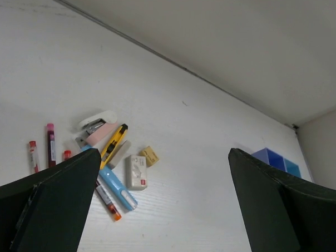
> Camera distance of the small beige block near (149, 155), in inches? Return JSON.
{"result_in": 15.7}
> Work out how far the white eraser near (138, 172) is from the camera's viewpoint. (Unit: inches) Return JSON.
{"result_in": 14.4}
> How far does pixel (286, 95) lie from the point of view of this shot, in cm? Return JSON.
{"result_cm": 73.9}
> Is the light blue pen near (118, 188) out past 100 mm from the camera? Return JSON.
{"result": true}
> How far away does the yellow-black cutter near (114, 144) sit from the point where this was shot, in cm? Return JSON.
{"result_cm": 37.0}
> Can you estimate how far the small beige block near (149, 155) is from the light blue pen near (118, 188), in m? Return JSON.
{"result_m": 0.087}
